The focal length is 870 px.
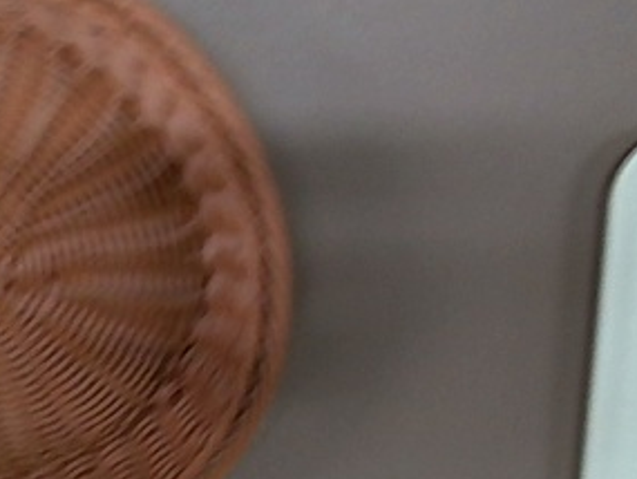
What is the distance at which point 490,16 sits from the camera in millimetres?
397

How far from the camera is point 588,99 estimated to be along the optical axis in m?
0.409

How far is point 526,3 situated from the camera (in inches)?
15.62

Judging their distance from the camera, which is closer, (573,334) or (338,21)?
(338,21)

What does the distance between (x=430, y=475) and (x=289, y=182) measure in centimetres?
16.9

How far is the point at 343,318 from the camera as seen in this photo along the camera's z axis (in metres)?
0.424

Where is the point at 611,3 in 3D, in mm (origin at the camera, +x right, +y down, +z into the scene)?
(122, -98, 400)

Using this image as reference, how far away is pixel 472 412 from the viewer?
0.442 meters

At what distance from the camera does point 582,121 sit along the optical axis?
1.349 ft

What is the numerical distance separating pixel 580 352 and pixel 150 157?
22.6cm

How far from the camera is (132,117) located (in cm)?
37.8

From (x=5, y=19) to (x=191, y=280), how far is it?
0.455 ft

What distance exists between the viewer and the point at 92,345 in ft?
1.324

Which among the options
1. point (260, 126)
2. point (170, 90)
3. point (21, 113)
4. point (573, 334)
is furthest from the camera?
point (573, 334)

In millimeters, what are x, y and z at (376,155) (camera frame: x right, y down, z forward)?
(25, -37, 407)

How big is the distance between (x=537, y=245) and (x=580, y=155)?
4.4 centimetres

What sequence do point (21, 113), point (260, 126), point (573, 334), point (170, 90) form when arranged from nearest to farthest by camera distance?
point (170, 90) → point (21, 113) → point (260, 126) → point (573, 334)

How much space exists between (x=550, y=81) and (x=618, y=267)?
0.303 feet

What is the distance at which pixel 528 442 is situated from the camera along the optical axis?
1.471ft

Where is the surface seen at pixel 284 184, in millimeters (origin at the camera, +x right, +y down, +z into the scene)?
(-17, -25, 406)

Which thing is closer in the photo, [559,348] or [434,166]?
[434,166]

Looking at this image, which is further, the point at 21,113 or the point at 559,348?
the point at 559,348

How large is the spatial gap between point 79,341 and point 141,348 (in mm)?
30
